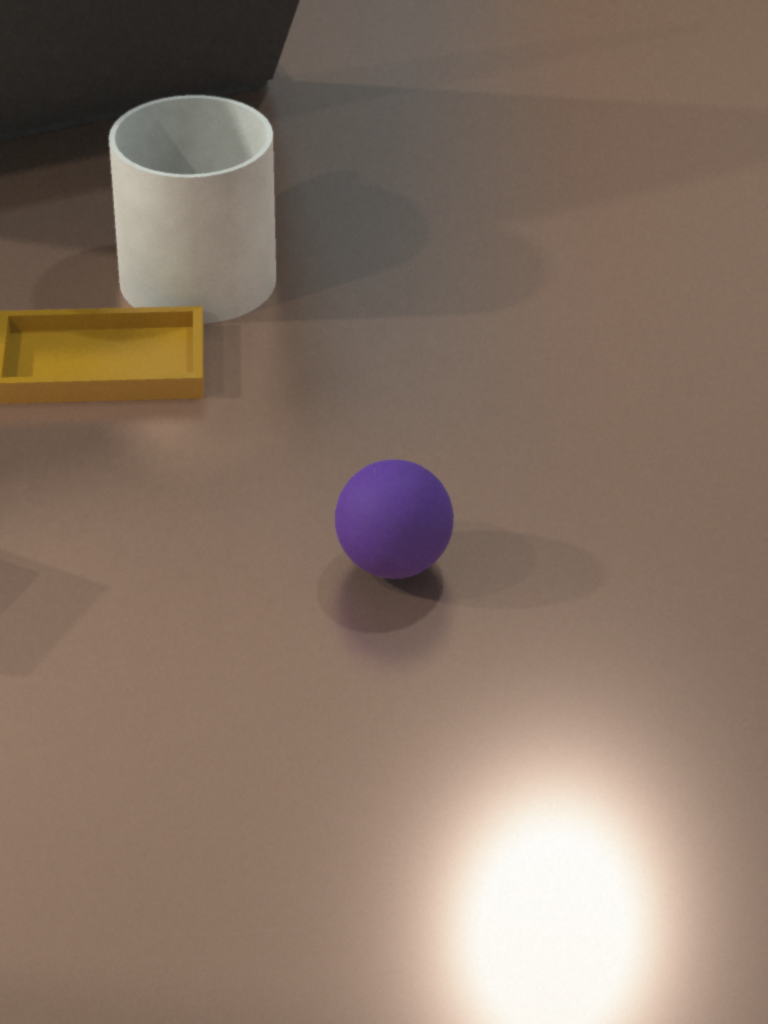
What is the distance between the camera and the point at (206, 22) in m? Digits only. 1.39
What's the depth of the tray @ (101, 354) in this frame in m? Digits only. 1.26
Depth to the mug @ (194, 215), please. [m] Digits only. 1.24
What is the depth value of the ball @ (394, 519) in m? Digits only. 1.08
